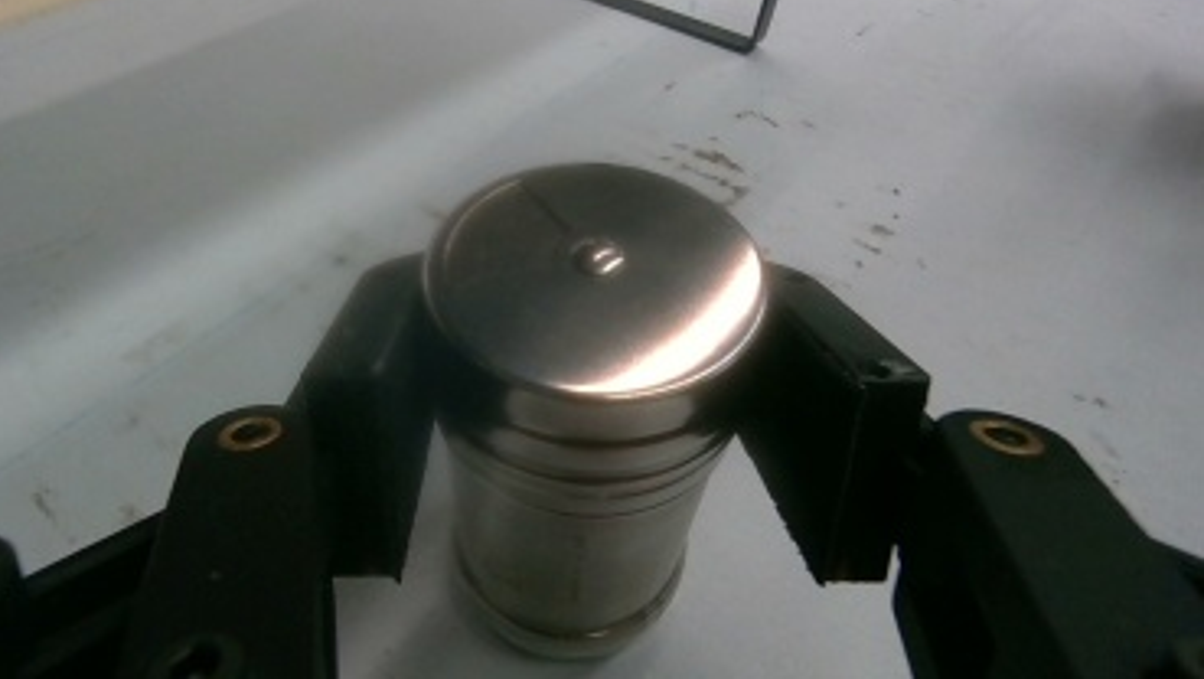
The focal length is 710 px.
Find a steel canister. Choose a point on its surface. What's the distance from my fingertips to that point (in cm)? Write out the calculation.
Where the fingertips would meet: at (573, 335), depth ≈ 11.4 cm
Steel canister: at (595, 295), depth ≈ 8.0 cm
Forward = object depth − fingertip depth = 8.0 − 11.4 = -3.4 cm
Right of the fingertips ≈ 0.0 cm
Down from the fingertips ≈ -0.7 cm
Straight-line distance = √(forward² + right² + down²) = √((-3.4)² + 0.0² + (-0.7)²) = 3.5 cm
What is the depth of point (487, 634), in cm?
12.7
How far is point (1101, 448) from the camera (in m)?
0.160
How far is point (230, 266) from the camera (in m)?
0.193
